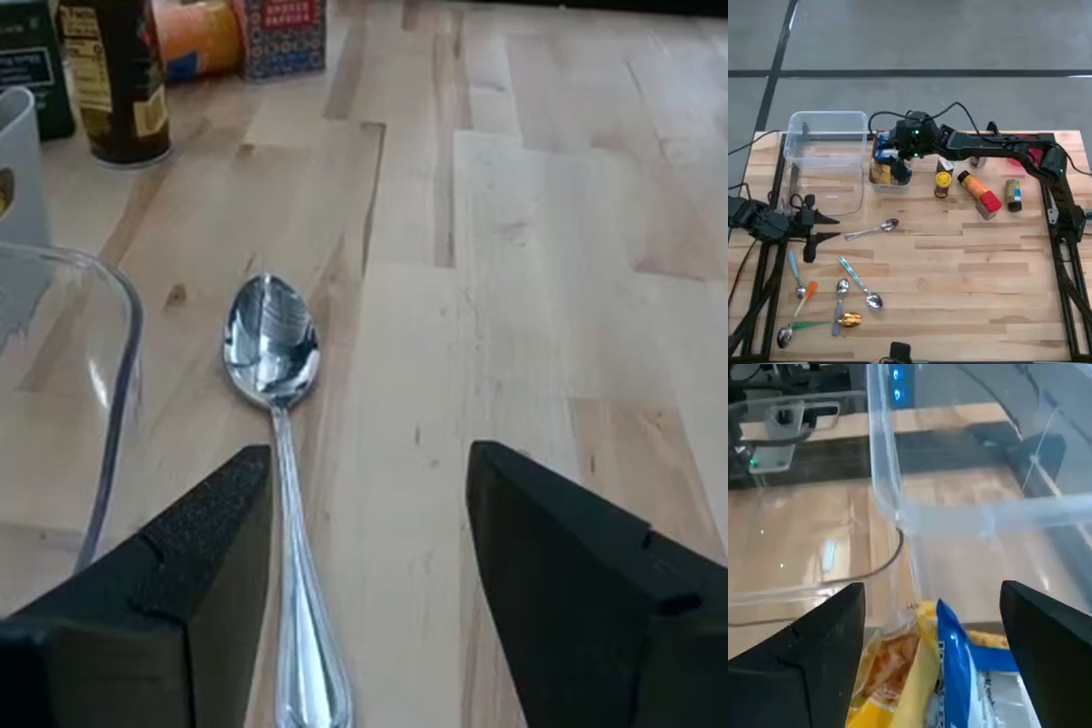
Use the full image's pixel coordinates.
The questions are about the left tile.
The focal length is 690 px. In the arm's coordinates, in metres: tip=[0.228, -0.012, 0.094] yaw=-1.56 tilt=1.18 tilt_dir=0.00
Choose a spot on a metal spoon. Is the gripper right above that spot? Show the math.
Metal spoon: at (274, 366)
Spot straight below the gripper: (340, 727)
Error right in the image ≈ -0.023 m
Error up in the image ≈ 0.125 m
Image right, in the arm's axes = (cos(yaw), sin(yaw)) = (cos(-1.56), sin(-1.56)) = (0.011, -1.000)
Image up, in the arm's axes = (-sin(yaw), cos(yaw)) = (1.000, 0.011)
Move = error right · image right + error up · image up = -0.023 · (0.011, -1.000) + 0.125 · (1.000, 0.011) = (0.125, 0.024) m
Goal = tip + move = (0.228, -0.012) + (0.125, 0.024) = (0.353, 0.012) m
Distance to move = √(0.125² + 0.024²) = 0.127 m
Lined up (within 0.02 m)? 0.127 ≥ 0.02, so no
